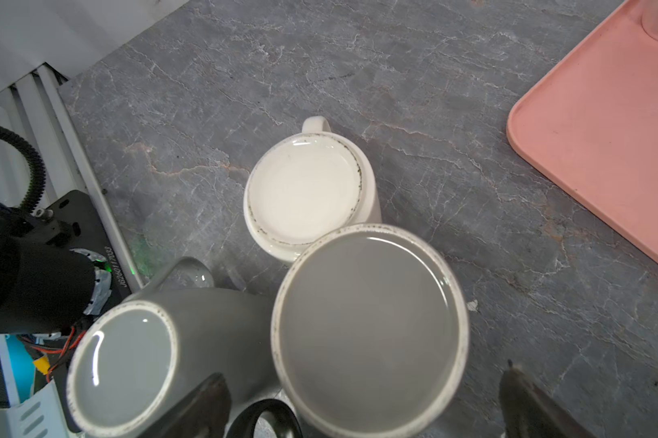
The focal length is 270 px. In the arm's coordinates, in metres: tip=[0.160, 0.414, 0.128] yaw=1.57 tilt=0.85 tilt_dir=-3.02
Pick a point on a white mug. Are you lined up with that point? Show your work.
White mug: at (305, 193)
Spot straight below the gripper: (362, 387)
Offset right in the image ~ -0.036 m
Offset up in the image ~ 0.092 m
Image right, in the arm's axes = (cos(yaw), sin(yaw)) = (cos(1.57), sin(1.57)) = (0.001, 1.000)
Image up, in the arm's axes = (-sin(yaw), cos(yaw)) = (-1.000, 0.001)
Move = offset right * image right + offset up * image up = -0.036 * (0.001, 1.000) + 0.092 * (-1.000, 0.001) = (-0.092, -0.036) m
New position = tip + move = (0.160, 0.414) + (-0.092, -0.036) = (0.068, 0.378) m
Length of the move = sqrt((-0.092)**2 + (-0.036)**2) = 0.099 m
Lined up (within 0.02 m)? 0.099 >= 0.02, so no
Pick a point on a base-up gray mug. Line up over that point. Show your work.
Base-up gray mug: at (370, 335)
Spot straight below the gripper: (362, 387)
Offset right in the image ~ 0.004 m
Offset up in the image ~ 0.016 m
Image right, in the arm's axes = (cos(yaw), sin(yaw)) = (cos(1.57), sin(1.57)) = (0.001, 1.000)
Image up, in the arm's axes = (-sin(yaw), cos(yaw)) = (-1.000, 0.001)
Move = offset right * image right + offset up * image up = 0.004 * (0.001, 1.000) + 0.016 * (-1.000, 0.001) = (-0.016, 0.004) m
New position = tip + move = (0.160, 0.414) + (-0.016, 0.004) = (0.144, 0.418) m
Length of the move = sqrt((-0.016)**2 + 0.004**2) = 0.016 m
Lined up to begin with (within 0.02 m)? 0.016 < 0.02, so yes
